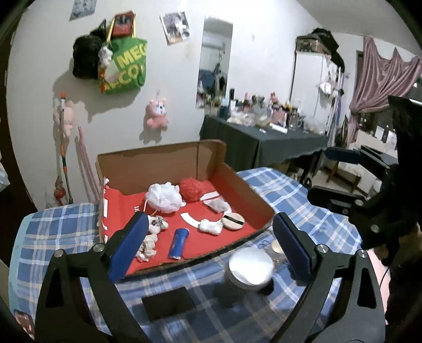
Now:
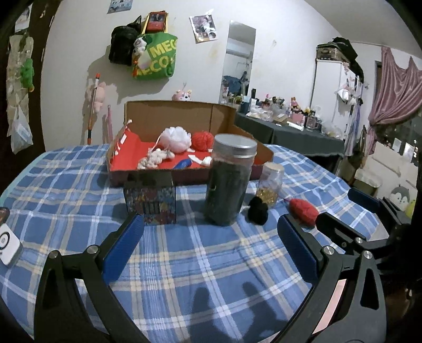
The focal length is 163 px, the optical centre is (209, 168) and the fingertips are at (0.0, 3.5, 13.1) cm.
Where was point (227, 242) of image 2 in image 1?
[243, 320]
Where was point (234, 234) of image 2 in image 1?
[247, 310]
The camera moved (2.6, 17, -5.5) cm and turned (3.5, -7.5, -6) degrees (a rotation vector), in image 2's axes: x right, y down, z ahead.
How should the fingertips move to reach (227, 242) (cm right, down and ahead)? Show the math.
In image 1: (243, 320)
Lens distortion: too large to triangulate
Estimated depth ~ 20.9 cm
Right of the camera ~ 2.5 cm
Down from the camera ~ 10.3 cm
Offset = (right, down, depth) - fingertips = (2.5, 10.3, 20.9) - (0.0, 3.5, 13.1) = (2.5, 6.8, 7.8) cm
Would the fingertips close on that exact spot? no
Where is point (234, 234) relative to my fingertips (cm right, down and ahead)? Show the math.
In image 1: (247, 310)
Lens distortion: too large to triangulate
Estimated depth ~ 22.5 cm
Right of the camera ~ 3.7 cm
Down from the camera ~ 9.7 cm
Offset = (right, down, depth) - fingertips = (3.7, 9.7, 22.5) - (0.0, 3.5, 13.1) = (3.7, 6.2, 9.4) cm
Would the fingertips close on that exact spot? no
